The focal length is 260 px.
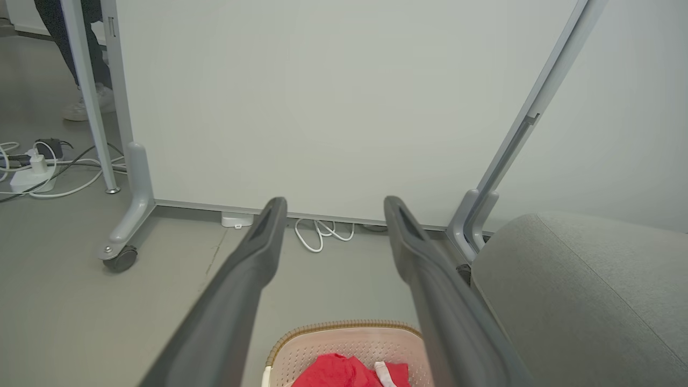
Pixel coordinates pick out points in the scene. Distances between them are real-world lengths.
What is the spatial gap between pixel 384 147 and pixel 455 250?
487 millimetres

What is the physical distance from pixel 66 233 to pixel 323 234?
0.68m

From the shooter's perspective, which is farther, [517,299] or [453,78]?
[453,78]

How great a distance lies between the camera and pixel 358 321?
17.73 inches

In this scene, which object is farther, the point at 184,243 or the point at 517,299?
the point at 184,243

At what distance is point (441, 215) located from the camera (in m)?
0.87

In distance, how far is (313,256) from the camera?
76.6 cm

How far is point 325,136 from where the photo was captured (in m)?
0.67

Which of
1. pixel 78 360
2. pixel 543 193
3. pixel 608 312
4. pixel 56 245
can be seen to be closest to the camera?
pixel 608 312

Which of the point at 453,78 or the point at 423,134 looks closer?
the point at 453,78

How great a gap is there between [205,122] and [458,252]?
87.7 cm

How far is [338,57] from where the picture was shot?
576mm

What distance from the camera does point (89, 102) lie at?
0.67m

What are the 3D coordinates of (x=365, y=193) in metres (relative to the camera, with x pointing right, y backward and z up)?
(0.065, -0.786, -0.020)

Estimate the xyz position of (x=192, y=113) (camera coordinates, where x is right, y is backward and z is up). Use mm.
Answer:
(-351, -599, 169)

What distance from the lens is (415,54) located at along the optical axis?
59.3 cm

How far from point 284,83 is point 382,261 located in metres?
0.58

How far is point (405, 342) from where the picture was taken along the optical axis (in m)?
0.47

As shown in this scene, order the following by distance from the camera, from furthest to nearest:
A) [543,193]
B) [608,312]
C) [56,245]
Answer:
[543,193]
[56,245]
[608,312]

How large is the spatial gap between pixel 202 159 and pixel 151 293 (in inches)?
12.97

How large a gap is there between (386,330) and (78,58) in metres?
0.96

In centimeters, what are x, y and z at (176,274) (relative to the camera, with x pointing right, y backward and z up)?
(-40.2, -61.8, -21.1)

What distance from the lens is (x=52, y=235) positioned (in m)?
0.62
